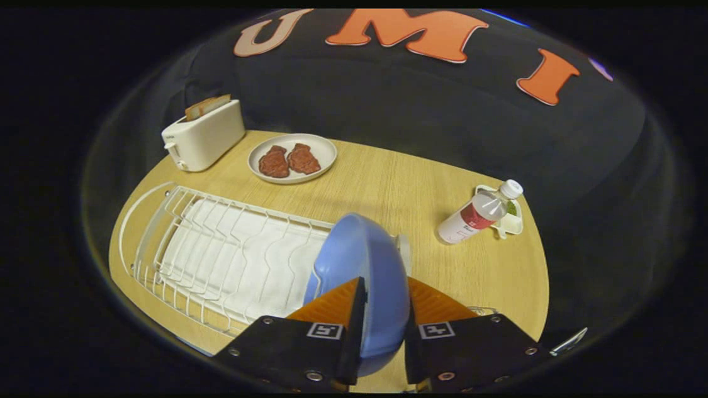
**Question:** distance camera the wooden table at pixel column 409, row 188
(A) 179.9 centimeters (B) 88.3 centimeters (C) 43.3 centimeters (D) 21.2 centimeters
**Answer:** (C) 43.3 centimeters

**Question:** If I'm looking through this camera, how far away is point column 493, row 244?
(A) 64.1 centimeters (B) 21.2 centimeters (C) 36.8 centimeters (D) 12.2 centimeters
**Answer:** (C) 36.8 centimeters

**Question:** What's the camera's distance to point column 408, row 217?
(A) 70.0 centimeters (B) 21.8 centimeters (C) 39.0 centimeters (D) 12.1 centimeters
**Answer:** (C) 39.0 centimeters

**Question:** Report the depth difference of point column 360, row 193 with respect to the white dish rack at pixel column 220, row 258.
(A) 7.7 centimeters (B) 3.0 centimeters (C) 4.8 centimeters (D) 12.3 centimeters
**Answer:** (D) 12.3 centimeters

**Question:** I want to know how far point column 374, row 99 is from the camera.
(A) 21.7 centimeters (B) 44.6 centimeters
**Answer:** (B) 44.6 centimeters

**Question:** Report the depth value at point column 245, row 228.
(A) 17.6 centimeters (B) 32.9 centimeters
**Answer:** (B) 32.9 centimeters

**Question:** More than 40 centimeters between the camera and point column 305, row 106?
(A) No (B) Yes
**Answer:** (B) Yes

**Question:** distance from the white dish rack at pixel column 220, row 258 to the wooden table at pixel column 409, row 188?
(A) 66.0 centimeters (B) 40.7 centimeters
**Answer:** (B) 40.7 centimeters

